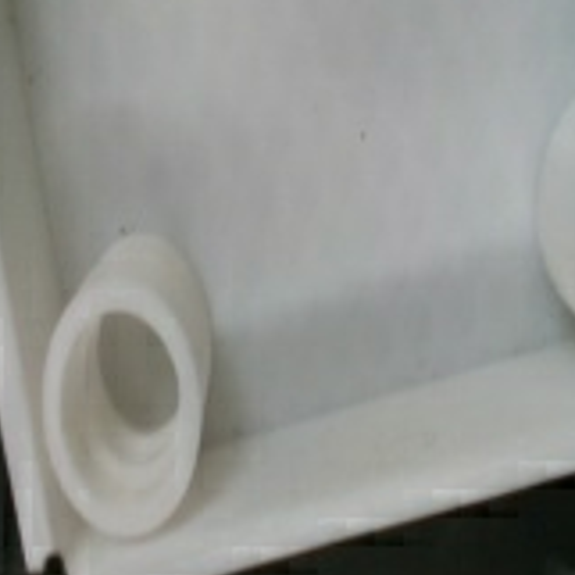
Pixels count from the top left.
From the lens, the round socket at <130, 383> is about 135 mm away.
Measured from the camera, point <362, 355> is 140 mm away.
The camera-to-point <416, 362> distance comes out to 141 mm.
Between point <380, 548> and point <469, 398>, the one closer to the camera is point <469, 398>.
